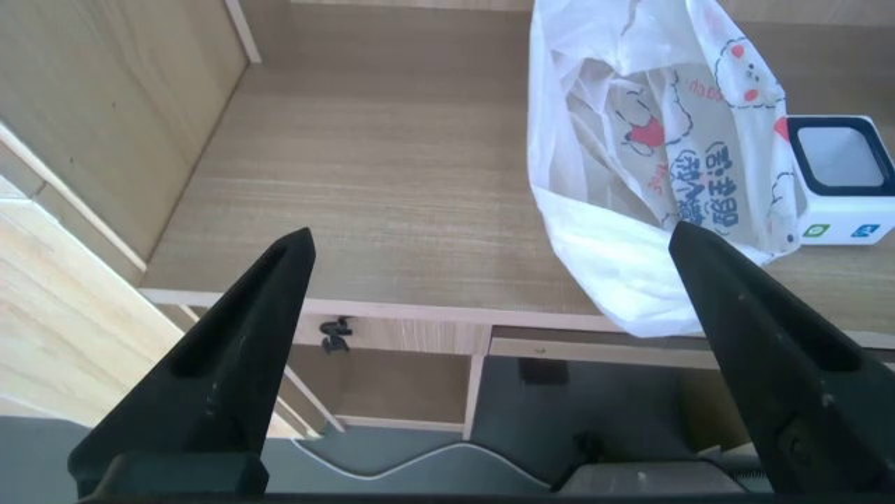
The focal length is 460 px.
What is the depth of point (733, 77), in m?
0.43
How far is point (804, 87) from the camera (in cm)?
57.9
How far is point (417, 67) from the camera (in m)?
0.58
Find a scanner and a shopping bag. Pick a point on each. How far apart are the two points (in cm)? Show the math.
Scanner: pixel (839, 177), depth ≈ 41.1 cm
Shopping bag: pixel (643, 154), depth ≈ 49.9 cm
Difference across the image ≈ 14.6 cm
Depth difference = 49.9 - 41.1 = 8.8 cm
Straight-line distance = sqrt(difference across the image^2 + depth difference^2) = sqrt(14.6^2 + 8.8^2) = 17.0 cm
